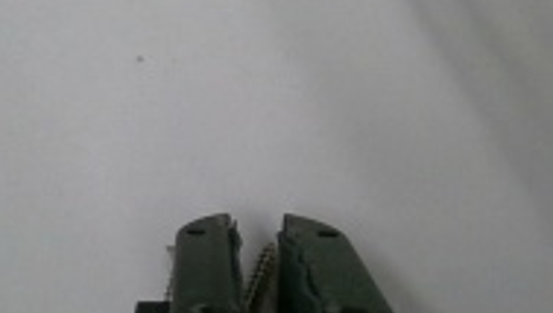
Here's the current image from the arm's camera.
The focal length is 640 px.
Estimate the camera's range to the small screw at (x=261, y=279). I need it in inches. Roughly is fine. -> The distance from the camera to the small screw at (x=261, y=279) is 4 in.
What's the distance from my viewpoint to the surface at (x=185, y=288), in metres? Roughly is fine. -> From where the picture was taken, the surface at (x=185, y=288) is about 0.08 m away.
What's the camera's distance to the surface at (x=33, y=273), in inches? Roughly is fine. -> In camera coordinates, the surface at (x=33, y=273) has a depth of 4 in.
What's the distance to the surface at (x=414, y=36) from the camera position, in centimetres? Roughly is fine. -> The surface at (x=414, y=36) has a depth from the camera of 13 cm.
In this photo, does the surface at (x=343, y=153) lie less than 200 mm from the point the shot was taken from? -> Yes
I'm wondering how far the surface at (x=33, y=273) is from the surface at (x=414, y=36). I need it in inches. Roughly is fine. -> As the crow flies, the surface at (x=414, y=36) to the surface at (x=33, y=273) is 3 in.
